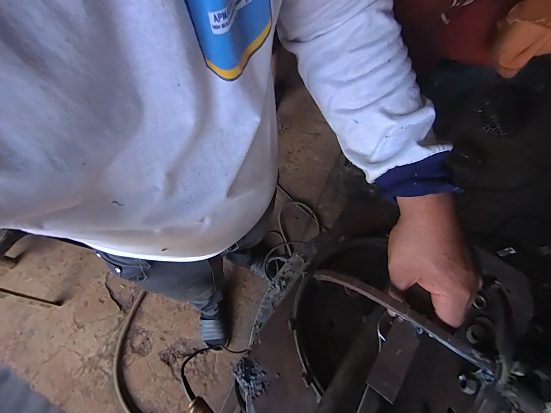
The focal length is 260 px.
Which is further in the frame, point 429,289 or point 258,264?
point 258,264

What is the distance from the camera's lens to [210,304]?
962 millimetres

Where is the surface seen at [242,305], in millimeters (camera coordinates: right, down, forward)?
(-141, 424, 1123)

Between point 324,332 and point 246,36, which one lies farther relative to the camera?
point 324,332

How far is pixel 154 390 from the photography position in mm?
991

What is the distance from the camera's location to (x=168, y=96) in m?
0.181

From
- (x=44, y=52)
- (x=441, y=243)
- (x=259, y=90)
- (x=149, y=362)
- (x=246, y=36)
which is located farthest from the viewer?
(x=149, y=362)

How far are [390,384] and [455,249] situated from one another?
134 mm

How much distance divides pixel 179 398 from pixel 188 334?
220 millimetres

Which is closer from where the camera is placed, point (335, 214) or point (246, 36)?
point (246, 36)

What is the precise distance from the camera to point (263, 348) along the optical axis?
0.333 m

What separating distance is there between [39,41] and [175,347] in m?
1.174

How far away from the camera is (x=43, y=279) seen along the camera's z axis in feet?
3.725

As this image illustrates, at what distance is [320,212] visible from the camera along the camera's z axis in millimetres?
1294

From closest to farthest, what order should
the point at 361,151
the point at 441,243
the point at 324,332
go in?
1. the point at 441,243
2. the point at 361,151
3. the point at 324,332

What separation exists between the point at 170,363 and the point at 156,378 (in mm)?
64

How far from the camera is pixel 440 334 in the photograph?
24.0cm

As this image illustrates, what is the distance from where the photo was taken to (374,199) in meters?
0.400

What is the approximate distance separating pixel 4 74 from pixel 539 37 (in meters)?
0.594

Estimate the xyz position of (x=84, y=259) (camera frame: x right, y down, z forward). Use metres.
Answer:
(-0.848, 0.236, 1.163)

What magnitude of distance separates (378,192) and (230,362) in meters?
0.970

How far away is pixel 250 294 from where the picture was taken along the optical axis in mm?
1140

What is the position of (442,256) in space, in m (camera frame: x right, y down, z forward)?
(0.152, 0.045, 0.238)
